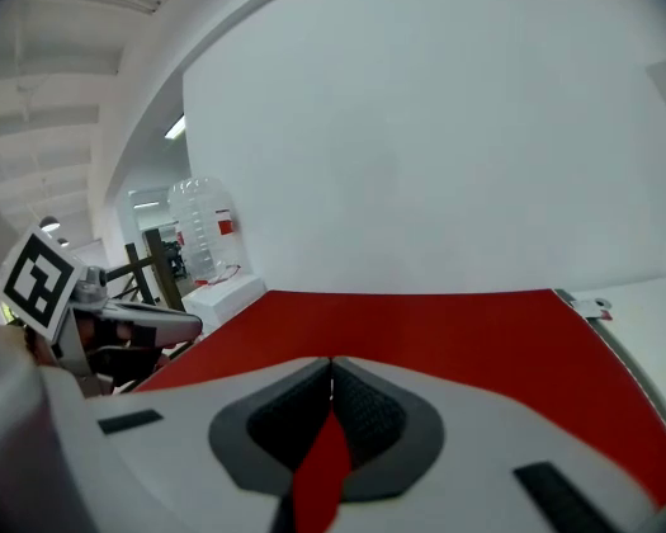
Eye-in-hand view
Which object has the greater depth, the surface at (157,274) or the surface at (218,385)? Answer in JSON.

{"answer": "surface at (157,274)"}

what is distance of the surface at (478,166) to the camera
(in centimetres) Answer in JSON.

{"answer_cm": 44.4}

Is the surface at (230,193) at a shallower depth than the surface at (298,122)? Answer in JSON.

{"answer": false}

Measure the surface at (230,193) to the surface at (218,385), straight line. (in centimetres) Answer in JSON.

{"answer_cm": 95.6}

For the log: distance between the surface at (157,274) and the surface at (255,297)? (in centimetres) Answer in JSON.

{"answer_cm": 169.6}

Pick the nearer of the surface at (255,297) and the surface at (352,302). Answer in JSON.

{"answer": "surface at (352,302)"}

Tell me the distance between the surface at (352,302) and the surface at (478,166). (in centimetres) Answer in JSON.

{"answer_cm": 59.8}

